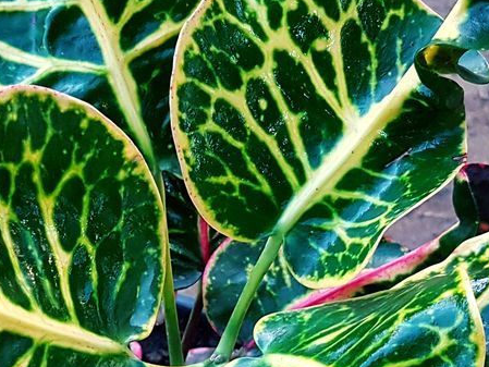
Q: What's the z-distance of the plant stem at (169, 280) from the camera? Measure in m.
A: 0.344
